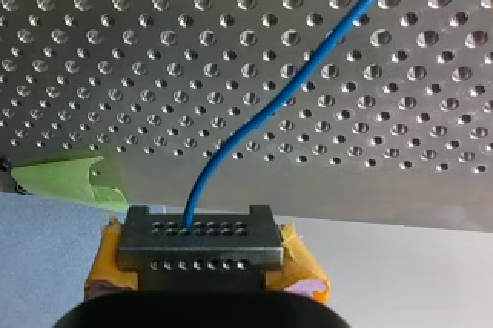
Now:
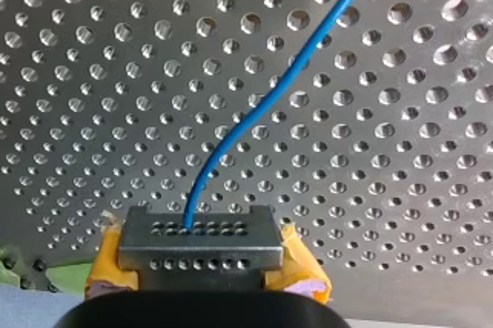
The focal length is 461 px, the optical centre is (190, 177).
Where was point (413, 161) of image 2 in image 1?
[416, 38]
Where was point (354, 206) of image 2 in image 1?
[344, 94]
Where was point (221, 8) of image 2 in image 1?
out of view
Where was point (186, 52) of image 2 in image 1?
out of view
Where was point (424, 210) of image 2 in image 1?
[420, 98]
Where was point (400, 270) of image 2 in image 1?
[385, 167]
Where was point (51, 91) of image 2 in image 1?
out of view
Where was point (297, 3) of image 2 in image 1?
out of view
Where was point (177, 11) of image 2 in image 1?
out of view
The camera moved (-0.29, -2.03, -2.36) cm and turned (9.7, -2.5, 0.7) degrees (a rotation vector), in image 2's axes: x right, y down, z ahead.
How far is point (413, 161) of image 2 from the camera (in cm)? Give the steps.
Same point in image 1: (416, 38)
Lens distortion: small
Corrected for the turn = (416, 38) rotated by (-9.7, 2.5, -0.7) degrees = (431, 115)
Parallax in y = 115 - 161 = -46 px
Pixels from centre = 115 - 177 = -62 px
Depth = (focal length * move down - pixels from centre * move ahead) / parallax = (461 * (-2.03) - (-62) * (-2.36)) / (-46) = (-935.83 - 146.32) / (-46) = -1082.15 / (-46) = 23.5 cm
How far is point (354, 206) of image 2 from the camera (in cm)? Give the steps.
Same point in image 1: (344, 94)
Lens distortion: small
Corrected for the turn = (344, 94) rotated by (-9.7, 2.5, -0.7) degrees = (363, 170)
Parallax in y = 170 - 206 = -36 px
Pixels from centre = 170 - 177 = -7 px
Depth = (focal length * move down - pixels from centre * move ahead) / parallax = (461 * (-2.03) - (-7) * (-2.36)) / (-36) = (-935.83 - 16.52) / (-36) = -952.35 / (-36) = 26.5 cm
